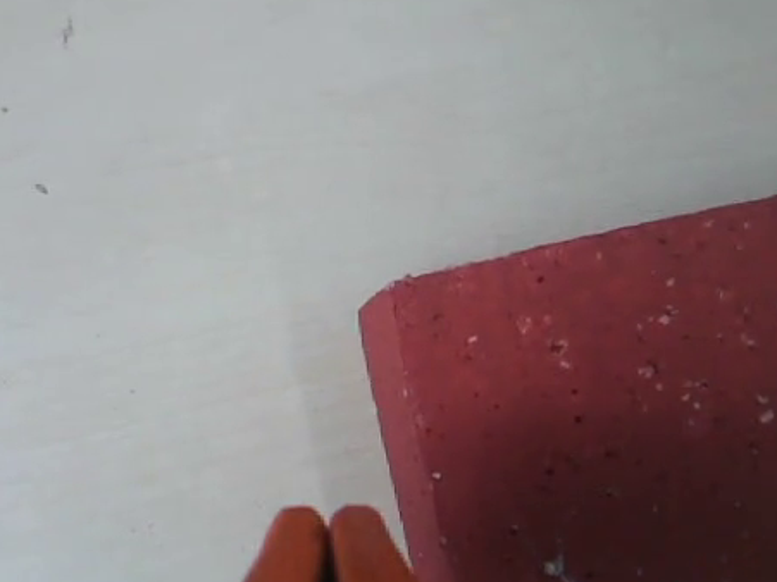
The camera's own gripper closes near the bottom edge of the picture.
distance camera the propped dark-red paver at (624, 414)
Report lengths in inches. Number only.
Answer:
7.0
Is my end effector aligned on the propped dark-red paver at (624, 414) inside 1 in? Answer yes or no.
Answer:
no
